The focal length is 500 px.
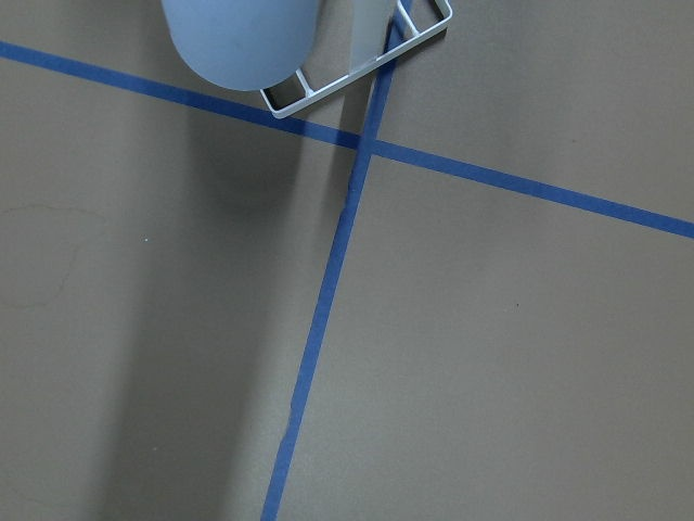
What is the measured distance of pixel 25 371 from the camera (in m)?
0.336

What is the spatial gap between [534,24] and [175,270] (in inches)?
11.50

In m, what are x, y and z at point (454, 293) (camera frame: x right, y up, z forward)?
(0.073, -0.024, 0.340)

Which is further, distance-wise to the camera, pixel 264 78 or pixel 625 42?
pixel 625 42

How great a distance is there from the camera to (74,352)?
1.103 ft

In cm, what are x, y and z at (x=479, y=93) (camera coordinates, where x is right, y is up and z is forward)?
(8.9, 11.1, 33.6)

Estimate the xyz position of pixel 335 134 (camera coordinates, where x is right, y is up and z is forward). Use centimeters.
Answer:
(-0.8, 8.3, 33.5)

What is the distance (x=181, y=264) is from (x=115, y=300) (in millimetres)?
50

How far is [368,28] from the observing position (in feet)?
1.095

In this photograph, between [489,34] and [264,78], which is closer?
[264,78]

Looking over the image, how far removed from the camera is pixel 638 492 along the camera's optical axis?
13.65 inches

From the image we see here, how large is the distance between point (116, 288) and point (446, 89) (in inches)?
10.15

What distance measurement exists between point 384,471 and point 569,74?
29.8cm

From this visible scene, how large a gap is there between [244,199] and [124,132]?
91 mm

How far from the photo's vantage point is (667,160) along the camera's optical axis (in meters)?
0.340

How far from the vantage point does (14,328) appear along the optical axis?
1.098ft

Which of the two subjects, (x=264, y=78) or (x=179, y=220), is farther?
(x=179, y=220)

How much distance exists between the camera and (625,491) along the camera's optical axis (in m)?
0.347

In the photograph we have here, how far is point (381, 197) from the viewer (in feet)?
1.105

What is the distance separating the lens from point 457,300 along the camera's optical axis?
0.340 meters

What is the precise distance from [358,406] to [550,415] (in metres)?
0.132
